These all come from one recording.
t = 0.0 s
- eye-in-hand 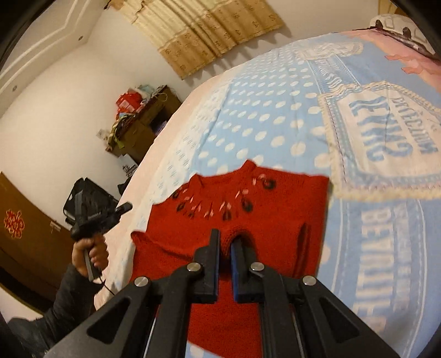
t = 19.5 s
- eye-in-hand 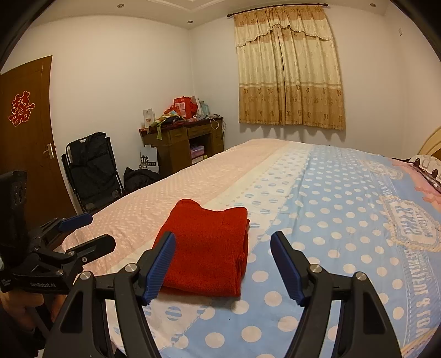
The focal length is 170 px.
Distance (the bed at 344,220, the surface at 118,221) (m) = 0.688
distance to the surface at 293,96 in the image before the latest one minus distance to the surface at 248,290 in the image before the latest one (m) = 0.308
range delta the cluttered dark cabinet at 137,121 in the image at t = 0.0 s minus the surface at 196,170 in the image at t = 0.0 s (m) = 1.301
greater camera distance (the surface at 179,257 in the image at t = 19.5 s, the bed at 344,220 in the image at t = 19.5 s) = bed at 344,220 in the image at t = 19.5 s
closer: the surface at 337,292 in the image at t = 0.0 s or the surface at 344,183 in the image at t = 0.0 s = surface at 337,292 in the image at t = 0.0 s
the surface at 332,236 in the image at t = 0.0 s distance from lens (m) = 0.173
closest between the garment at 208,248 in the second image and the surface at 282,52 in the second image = garment at 208,248 in the second image
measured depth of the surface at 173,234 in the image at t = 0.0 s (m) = 0.344
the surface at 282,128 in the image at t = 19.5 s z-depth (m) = 2.183
